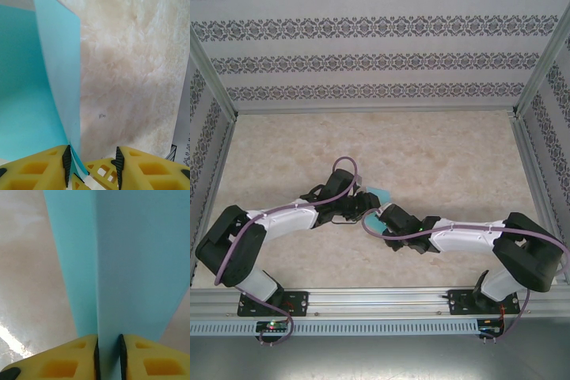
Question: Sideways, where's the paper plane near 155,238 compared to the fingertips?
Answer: right 23 millimeters

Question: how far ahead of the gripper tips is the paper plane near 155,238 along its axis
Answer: 39 millimeters

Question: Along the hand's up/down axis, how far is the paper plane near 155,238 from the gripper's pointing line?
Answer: up 34 millimeters

